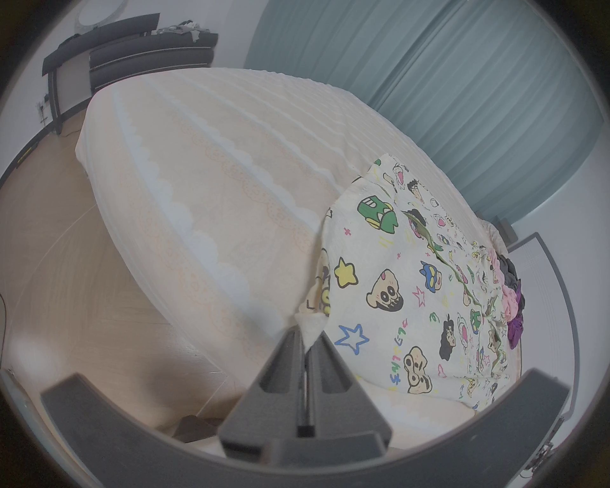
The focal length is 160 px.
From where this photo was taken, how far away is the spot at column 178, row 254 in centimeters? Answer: 9.1 centimeters
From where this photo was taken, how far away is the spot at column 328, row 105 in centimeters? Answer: 40.8 centimeters
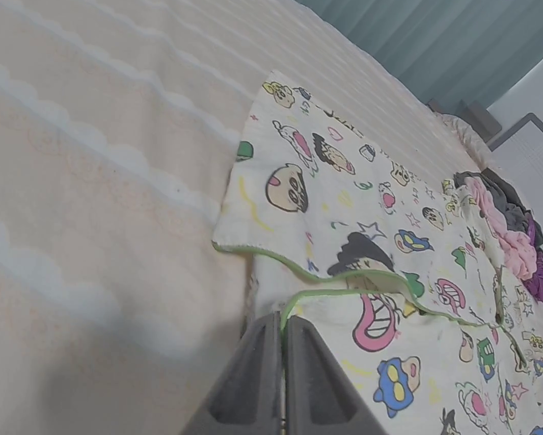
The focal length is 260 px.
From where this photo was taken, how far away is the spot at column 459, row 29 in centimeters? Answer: 101.0 centimeters
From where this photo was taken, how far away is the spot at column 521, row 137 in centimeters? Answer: 111.8 centimeters
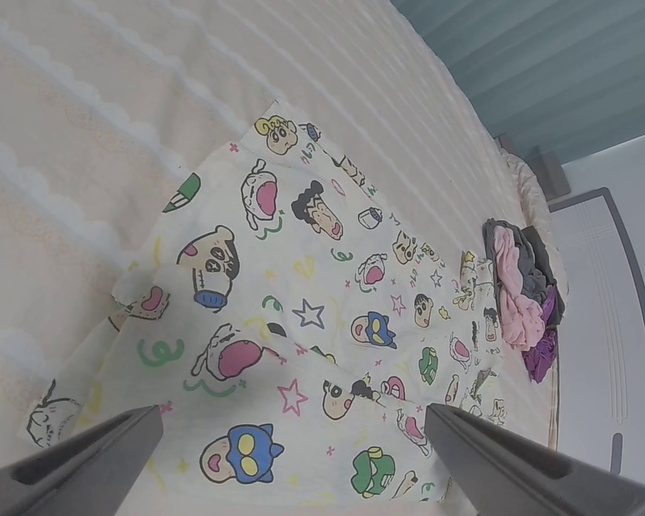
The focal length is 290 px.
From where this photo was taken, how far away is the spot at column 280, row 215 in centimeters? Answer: 23.7 centimeters
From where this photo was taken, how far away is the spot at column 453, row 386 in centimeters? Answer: 34.8 centimeters
